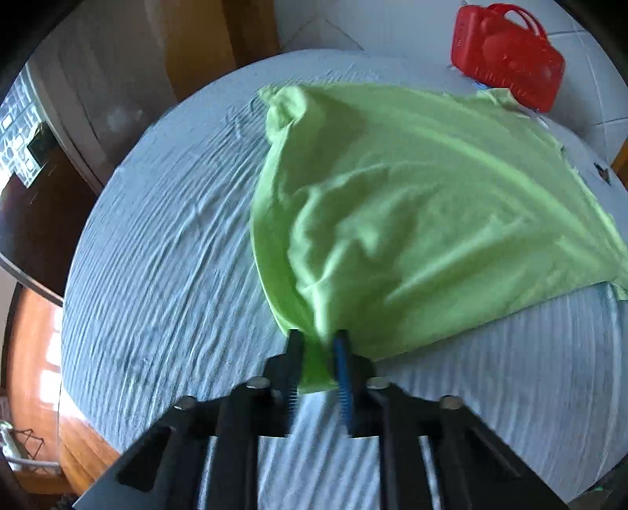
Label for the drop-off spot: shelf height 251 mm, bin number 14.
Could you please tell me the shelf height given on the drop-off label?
251 mm
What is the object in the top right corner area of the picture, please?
It is a red, plastic-looking container with a handle.
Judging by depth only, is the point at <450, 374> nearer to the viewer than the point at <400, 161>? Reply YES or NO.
YES.
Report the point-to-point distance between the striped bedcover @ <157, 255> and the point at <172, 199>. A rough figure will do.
7 centimeters.
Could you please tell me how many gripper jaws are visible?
Two jaws
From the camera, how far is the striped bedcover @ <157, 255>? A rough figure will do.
18 centimeters.
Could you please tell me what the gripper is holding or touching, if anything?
The gripper's jaws are at the edge of a light green cloth and appear to be touching it.
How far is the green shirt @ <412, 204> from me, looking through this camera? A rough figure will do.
16 centimeters.
